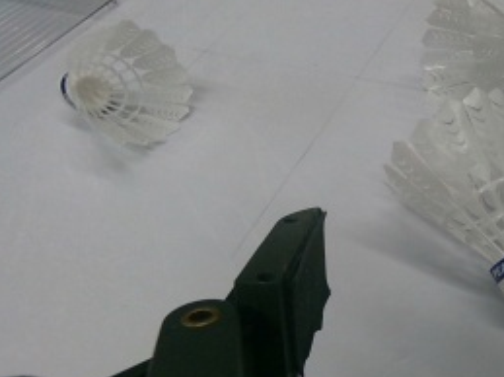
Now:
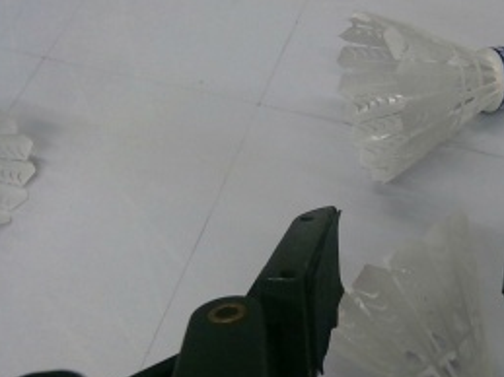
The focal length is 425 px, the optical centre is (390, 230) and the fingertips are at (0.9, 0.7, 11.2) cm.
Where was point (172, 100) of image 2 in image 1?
[292, 75]
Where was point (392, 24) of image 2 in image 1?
[468, 9]
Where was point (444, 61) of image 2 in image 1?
out of view
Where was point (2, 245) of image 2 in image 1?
[157, 157]
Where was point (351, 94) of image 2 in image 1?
[429, 69]
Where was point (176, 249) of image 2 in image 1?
[284, 162]
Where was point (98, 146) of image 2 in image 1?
[235, 100]
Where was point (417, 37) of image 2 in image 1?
[486, 19]
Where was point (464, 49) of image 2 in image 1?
out of view
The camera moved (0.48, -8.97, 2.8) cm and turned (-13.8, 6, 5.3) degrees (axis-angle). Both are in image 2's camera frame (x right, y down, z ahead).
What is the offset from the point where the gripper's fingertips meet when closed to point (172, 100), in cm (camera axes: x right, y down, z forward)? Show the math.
In image 1: (292, 75)
Lens distortion: small
Without the rotation = (292, 75) rotated by (13.8, -6, -5.3) degrees = (206, -49)
Shift in y = -49 - 100 = -149 px
Pixels from centre = -49 - 230 = -279 px
Depth = (focal length * move down - pixels from centre * move ahead) / shift = (425 * (-8.97) - (-279) * 2.8) / (-149) = (-3812.25 - (-781.2)) / (-149) = -3031.05 / (-149) = 20.3 cm
Right of the camera = (x - centre x) * depth / focal length = (172 - 390) * 20.3 / 425 = -10.4 cm
Down from the camera = (y - centre y) * depth / focal length = (100 - 230) * 20.3 / 425 = -6.2 cm
Offset = (right, down, depth) - fingertips = (-10.4, -6.2, 20.3) - (0.9, 0.7, 11.2) = (-11.3, -6.9, 9.1) cm
If I closed now, would that point be between the fingertips? no
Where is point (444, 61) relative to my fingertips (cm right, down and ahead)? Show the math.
In image 1: out of view, so can't triangulate
Depth ≈ 14.4 cm
Right of the camera = (x - centre x) * depth / focal length = (444 - 390) * 14.4 / 425 = 1.8 cm
Down from the camera = (y - centre y) * depth / focal length = (61 - 230) * 14.4 / 425 = -5.7 cm
Offset = (right, down, depth) - fingertips = (1.8, -5.7, 14.4) - (0.9, 0.7, 11.2) = (0.9, -6.4, 3.2) cm
If I closed now, would that point be between the fingertips? no
